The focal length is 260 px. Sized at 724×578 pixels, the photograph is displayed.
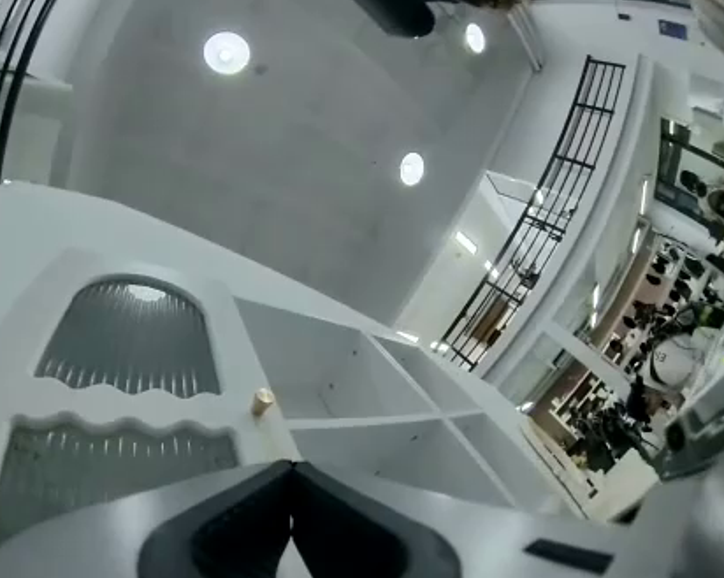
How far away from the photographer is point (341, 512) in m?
0.069

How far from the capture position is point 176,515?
1.75 inches

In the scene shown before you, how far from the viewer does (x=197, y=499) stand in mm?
54

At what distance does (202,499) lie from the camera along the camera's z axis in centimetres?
5.5

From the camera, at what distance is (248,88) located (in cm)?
228.5

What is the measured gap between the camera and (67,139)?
55.37 inches

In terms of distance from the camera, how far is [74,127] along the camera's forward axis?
141.0cm
